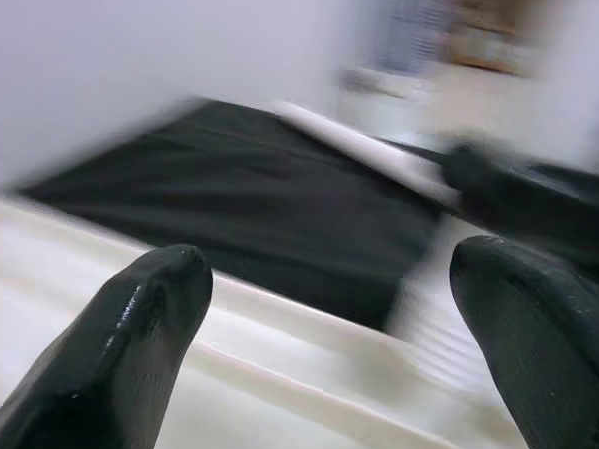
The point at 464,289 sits 9.4cm from the camera.
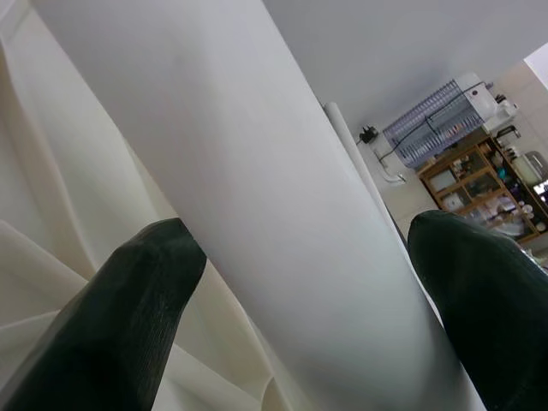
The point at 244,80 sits 6.3cm from the camera.
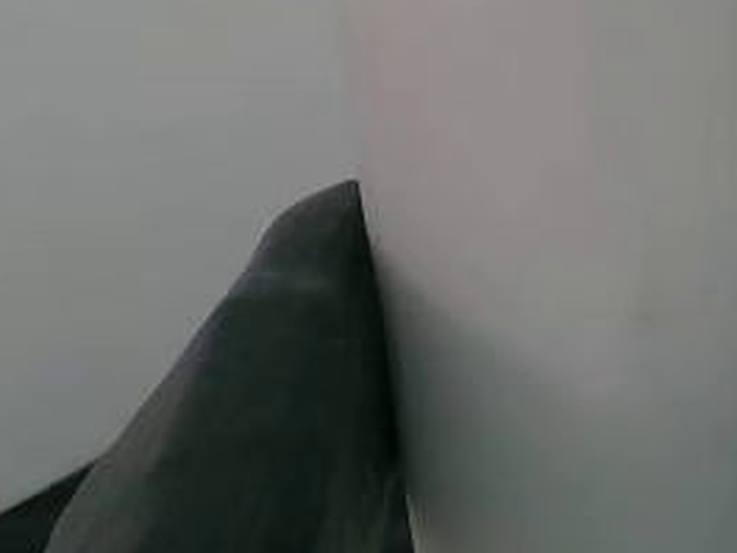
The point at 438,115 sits 7.3cm from the camera.
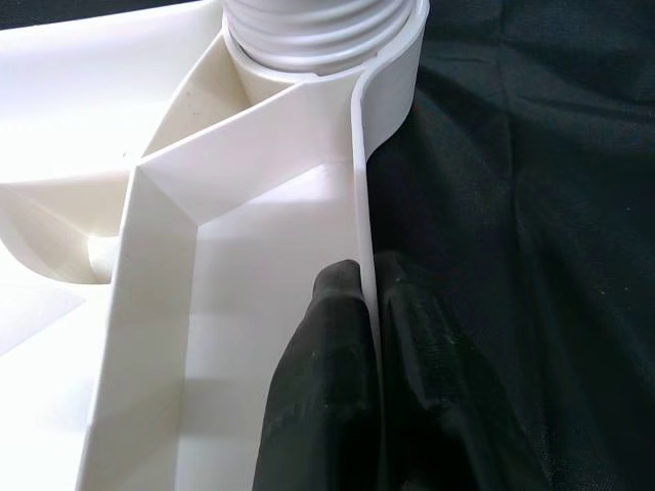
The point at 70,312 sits 14.6cm from the camera.
